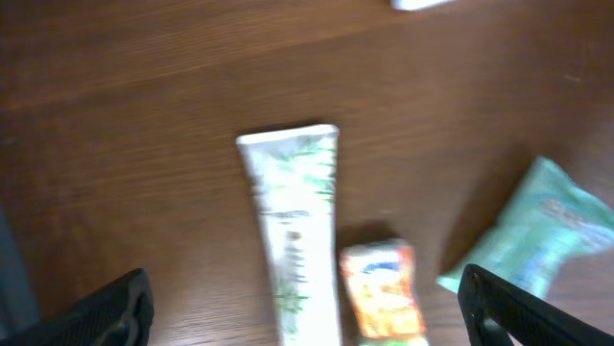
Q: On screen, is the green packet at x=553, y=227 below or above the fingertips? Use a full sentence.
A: The green packet at x=553, y=227 appears above the fingertips in the photo.
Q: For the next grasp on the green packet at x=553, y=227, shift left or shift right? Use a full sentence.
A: The side of the gripper that the green packet at x=553, y=227 is on is the right.
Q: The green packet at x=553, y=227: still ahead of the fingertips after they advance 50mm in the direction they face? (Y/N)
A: Y
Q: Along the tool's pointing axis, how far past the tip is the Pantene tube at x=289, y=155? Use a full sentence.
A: Along where the gripper points, the separation between its tips and the Pantene tube at x=289, y=155 is 158mm.
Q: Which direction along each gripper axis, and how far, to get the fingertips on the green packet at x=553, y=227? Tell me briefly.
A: Shift 180mm to the right, 62mm down and 115mm forward.
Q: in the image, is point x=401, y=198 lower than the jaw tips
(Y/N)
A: N.
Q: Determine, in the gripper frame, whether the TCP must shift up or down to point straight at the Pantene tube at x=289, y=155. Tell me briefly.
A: Shift down.
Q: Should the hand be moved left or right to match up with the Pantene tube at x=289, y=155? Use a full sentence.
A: The lateral correction needed for the Pantene tube at x=289, y=155 is to the left.
